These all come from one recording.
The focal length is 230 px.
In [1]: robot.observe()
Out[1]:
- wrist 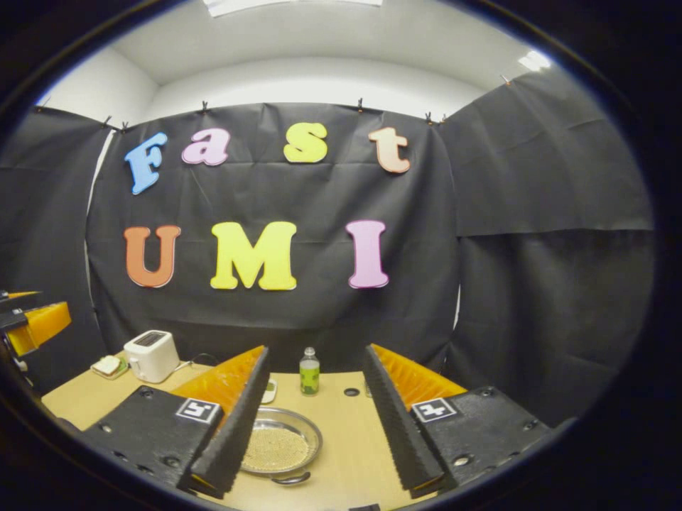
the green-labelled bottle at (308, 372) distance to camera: 596 mm.
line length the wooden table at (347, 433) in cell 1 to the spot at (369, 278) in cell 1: 663 mm.
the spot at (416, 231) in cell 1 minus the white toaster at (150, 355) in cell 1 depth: 496 mm.
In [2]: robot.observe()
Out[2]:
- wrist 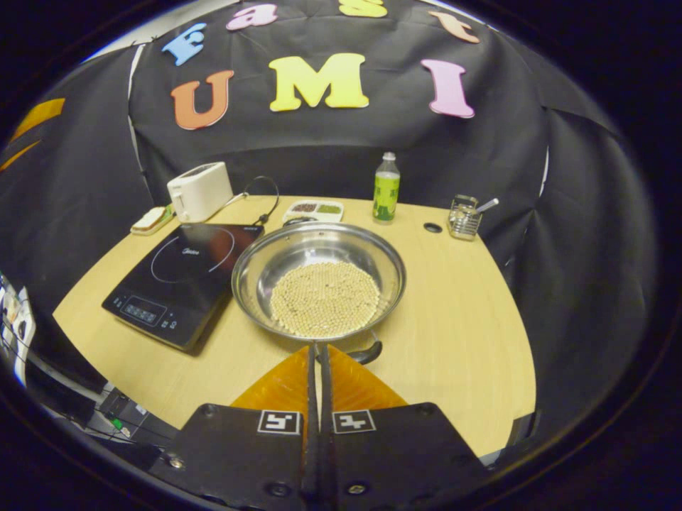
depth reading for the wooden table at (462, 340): 311 mm.
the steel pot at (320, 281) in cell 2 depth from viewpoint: 415 mm.
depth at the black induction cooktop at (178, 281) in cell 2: 339 mm.
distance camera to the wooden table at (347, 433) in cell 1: 428 mm.
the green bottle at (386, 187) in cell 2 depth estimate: 541 mm.
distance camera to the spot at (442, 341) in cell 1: 972 mm.
